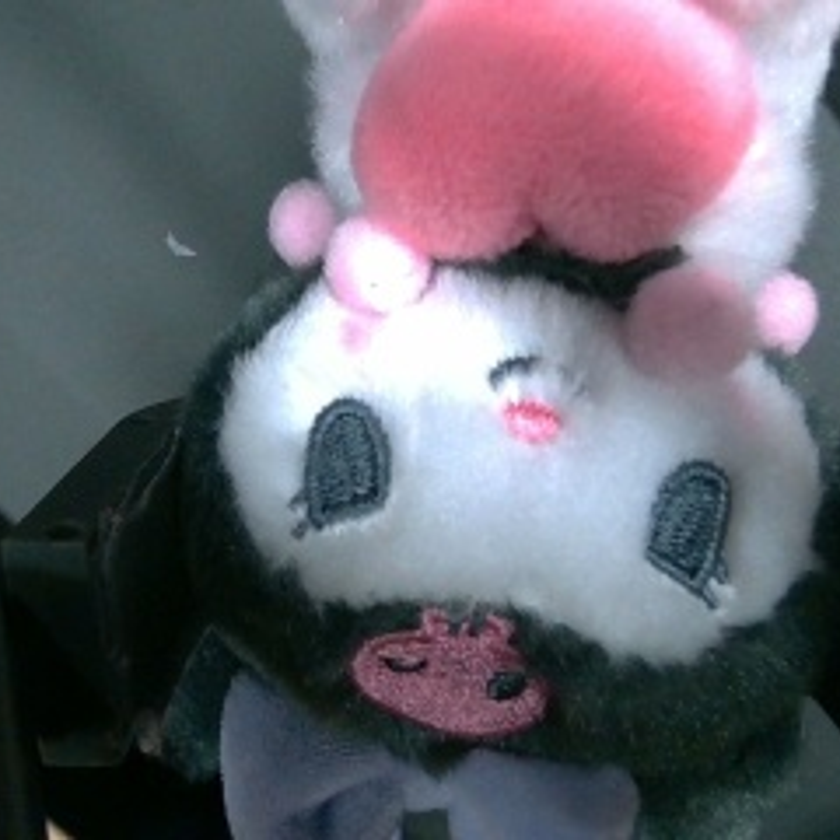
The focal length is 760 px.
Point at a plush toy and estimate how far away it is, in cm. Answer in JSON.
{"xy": [505, 439], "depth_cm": 5.8}
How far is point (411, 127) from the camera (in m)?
0.052
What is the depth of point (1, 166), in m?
0.107
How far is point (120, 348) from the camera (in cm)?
11.3
